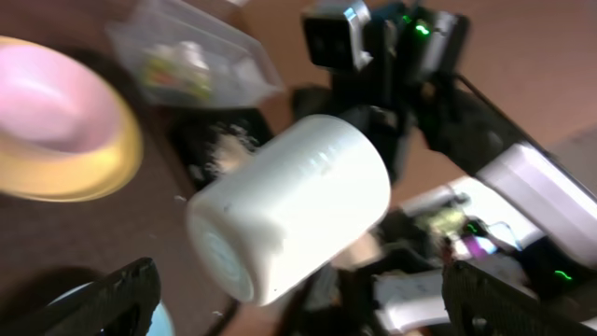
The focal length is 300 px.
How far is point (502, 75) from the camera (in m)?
0.875
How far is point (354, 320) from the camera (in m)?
0.437
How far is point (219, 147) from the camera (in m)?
0.566
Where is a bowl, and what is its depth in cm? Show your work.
Location: (59, 103)
Edges: (60, 53), (60, 153)
Apparent size = 153 − 53 = 100 px
Actual size ≈ 11.2 cm
Depth = focal length × actual size / apparent size = 300 × 11.2 / 100 = 33.6 cm
